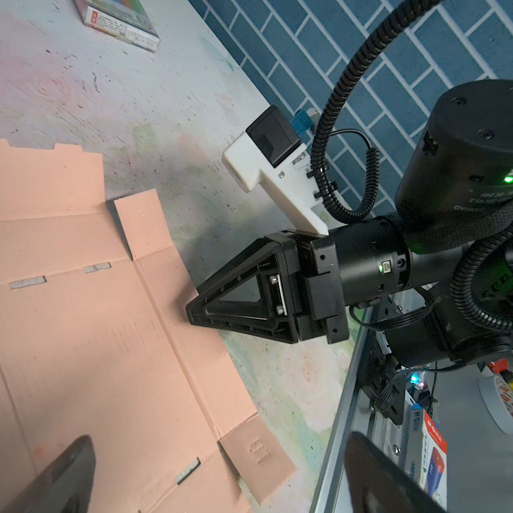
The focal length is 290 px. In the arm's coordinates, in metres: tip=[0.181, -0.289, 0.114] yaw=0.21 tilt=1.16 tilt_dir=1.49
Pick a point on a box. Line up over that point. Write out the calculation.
Box: at (426, 469)
Going straight down, the gripper lands at: (112, 469)
Error right in the picture ≈ 0.329 m
Error up in the picture ≈ 0.007 m
Picture right, in the arm's axes = (cos(yaw), sin(yaw)) = (cos(0.21), sin(0.21)) = (0.978, 0.208)
Picture up, in the arm's axes = (-sin(yaw), cos(yaw)) = (-0.208, 0.978)
Move = error right · picture right + error up · picture up = 0.329 · (0.978, 0.208) + 0.007 · (-0.208, 0.978) = (0.320, 0.075) m
New position = tip + move = (0.181, -0.289) + (0.320, 0.075) = (0.501, -0.214) m
Length of the move = √(0.320² + 0.075²) = 0.329 m
Lined up already (within 0.02 m)? 0.329 ≥ 0.02, so no
